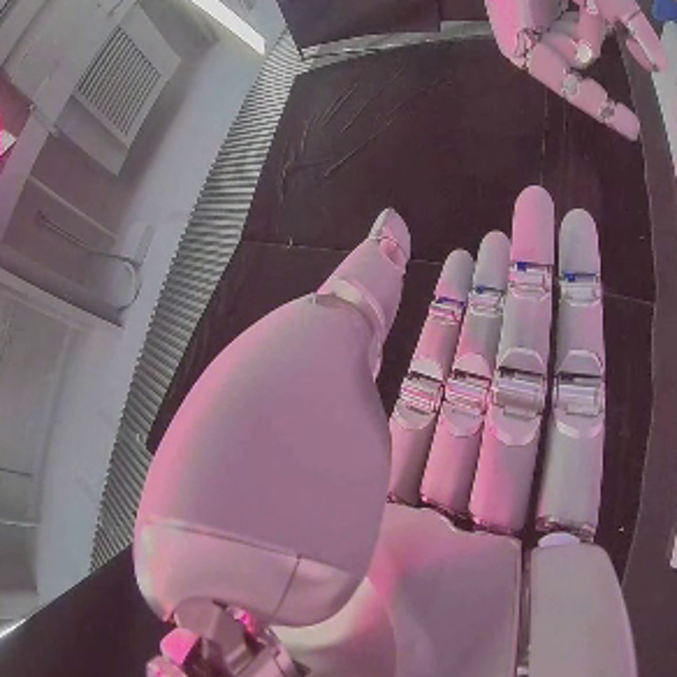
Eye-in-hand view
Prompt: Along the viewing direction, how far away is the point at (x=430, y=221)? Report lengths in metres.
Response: around 0.760 m

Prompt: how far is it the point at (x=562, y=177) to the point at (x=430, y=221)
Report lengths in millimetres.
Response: around 352 mm

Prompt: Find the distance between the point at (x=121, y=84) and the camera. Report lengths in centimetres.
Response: around 141.5 cm

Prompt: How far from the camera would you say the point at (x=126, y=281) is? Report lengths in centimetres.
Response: around 159.0 cm

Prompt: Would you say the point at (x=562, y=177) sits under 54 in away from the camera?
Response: yes

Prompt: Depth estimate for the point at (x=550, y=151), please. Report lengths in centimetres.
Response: around 62.6 cm

